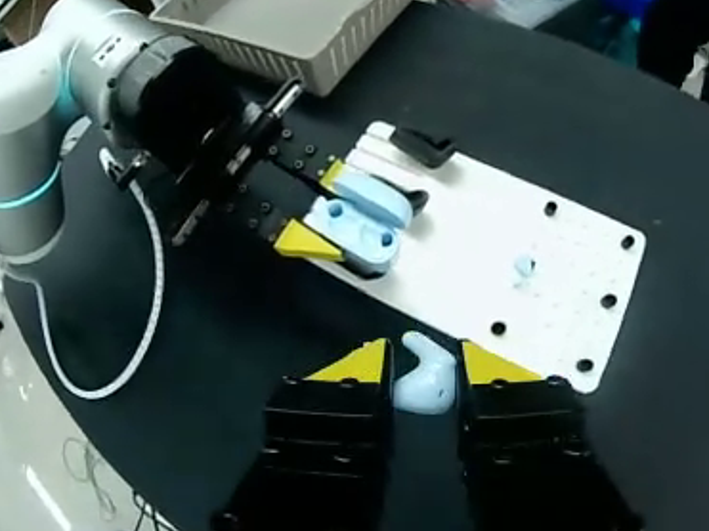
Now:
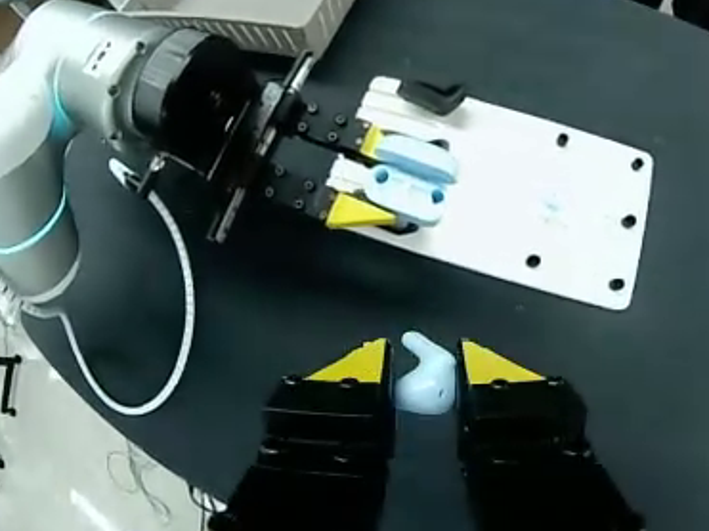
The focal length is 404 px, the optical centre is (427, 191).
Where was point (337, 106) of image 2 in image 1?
[326, 142]
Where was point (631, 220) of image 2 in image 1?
[611, 300]
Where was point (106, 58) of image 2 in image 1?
[113, 51]
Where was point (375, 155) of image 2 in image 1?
[333, 189]
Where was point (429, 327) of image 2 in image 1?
hidden
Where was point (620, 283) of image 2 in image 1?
[588, 364]
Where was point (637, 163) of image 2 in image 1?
[627, 241]
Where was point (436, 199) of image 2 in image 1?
[385, 242]
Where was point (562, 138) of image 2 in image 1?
[551, 206]
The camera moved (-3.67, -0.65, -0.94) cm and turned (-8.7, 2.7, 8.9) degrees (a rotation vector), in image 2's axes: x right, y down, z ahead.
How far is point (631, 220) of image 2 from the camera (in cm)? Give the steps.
In image 1: (611, 300)
Lens distortion: too large to triangulate
Depth ~ 33.8 cm
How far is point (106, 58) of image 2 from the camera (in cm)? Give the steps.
In image 1: (113, 51)
Lens distortion: too large to triangulate
Depth ~ 19.5 cm
